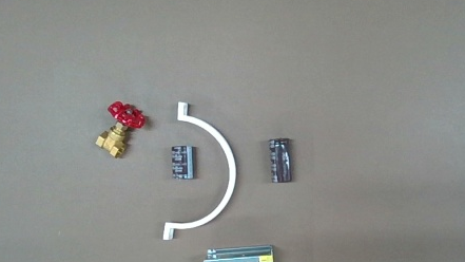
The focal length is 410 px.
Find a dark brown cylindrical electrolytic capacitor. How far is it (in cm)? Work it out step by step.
Location: (279, 147)
Endpoints: (279, 138), (282, 181)
Apparent size = √((282 - 279)² + (181 - 138)²) = 43 px
Real size ≈ 6.1 cm
Depth = focal length × real size / apparent size = 410 × 6.1 / 43 = 58.2 cm
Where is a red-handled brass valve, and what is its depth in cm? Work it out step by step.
Location: (130, 117)
Endpoints: (103, 147), (133, 106)
Apparent size = √((133 - 103)² + (147 - 106)²) = 51 px
Real size ≈ 7.2 cm
Depth = focal length × real size / apparent size = 410 × 7.2 / 51 = 57.9 cm
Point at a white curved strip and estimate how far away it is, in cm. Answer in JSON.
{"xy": [169, 228], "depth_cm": 58.6}
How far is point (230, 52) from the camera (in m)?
0.585
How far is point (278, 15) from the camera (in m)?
0.578
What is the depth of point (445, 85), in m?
0.584
